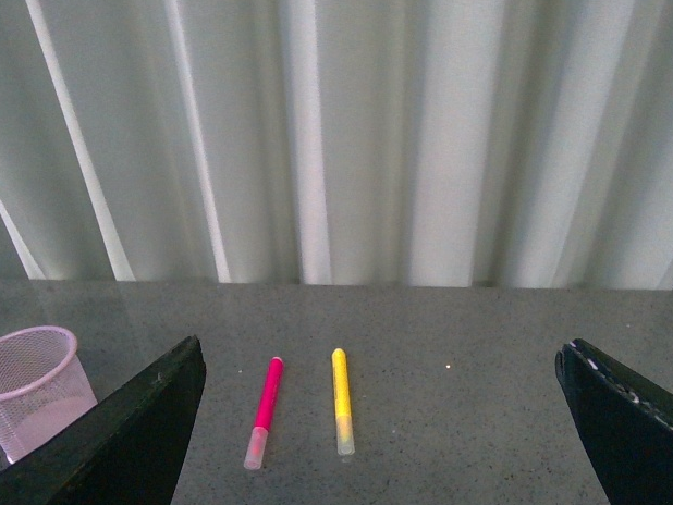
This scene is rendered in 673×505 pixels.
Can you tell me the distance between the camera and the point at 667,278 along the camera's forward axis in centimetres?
60.9

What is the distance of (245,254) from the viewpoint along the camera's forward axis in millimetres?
659

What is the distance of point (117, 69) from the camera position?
53.7cm

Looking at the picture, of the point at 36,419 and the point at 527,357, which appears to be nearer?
the point at 36,419

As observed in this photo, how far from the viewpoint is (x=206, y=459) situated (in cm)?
39.6

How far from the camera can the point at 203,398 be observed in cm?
46.1

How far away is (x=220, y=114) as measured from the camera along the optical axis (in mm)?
545

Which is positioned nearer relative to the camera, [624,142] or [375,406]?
[375,406]

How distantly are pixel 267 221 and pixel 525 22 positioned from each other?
1.372 ft

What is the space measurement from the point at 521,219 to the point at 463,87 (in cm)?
21.1

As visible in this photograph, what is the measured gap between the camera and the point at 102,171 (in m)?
0.573

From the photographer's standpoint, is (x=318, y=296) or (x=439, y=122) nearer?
(x=439, y=122)

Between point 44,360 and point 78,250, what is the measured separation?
0.346m

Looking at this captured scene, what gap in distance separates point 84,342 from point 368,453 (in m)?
0.389

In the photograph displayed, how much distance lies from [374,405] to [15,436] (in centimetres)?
31.4

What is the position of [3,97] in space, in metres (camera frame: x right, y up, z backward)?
(-0.427, 0.199, -0.556)

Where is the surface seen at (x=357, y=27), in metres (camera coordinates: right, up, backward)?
(0.024, 0.255, -0.491)

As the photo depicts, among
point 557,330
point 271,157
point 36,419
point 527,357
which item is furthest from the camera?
point 271,157

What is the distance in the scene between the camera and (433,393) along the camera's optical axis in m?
0.460

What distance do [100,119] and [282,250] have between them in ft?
0.999

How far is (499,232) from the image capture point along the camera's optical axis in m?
0.647

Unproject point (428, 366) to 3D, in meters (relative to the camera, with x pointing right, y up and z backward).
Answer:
(0.105, -0.131, -0.495)

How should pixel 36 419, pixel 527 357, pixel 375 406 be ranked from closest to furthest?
pixel 36 419 → pixel 375 406 → pixel 527 357
